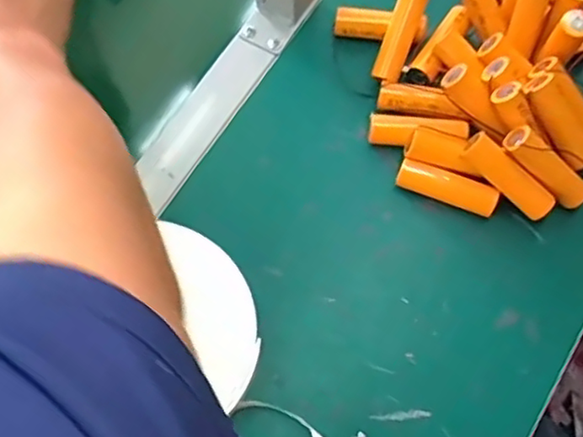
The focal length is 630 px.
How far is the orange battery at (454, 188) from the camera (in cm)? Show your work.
Edges: (398, 170), (497, 205)
Real span ≈ 7.6 cm
Span in the image = √((497 - 398)² + (205 - 170)²) = 105 px
Depth = focal length × real span / span in the image = 630 × 7.6 / 105 = 45.6 cm
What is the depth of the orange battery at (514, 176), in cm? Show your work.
Edges: (468, 141), (547, 214)
Real span ≈ 7.5 cm
Span in the image = √((547 - 468)² + (214 - 141)²) = 108 px
Depth = focal length × real span / span in the image = 630 × 7.5 / 108 = 43.8 cm
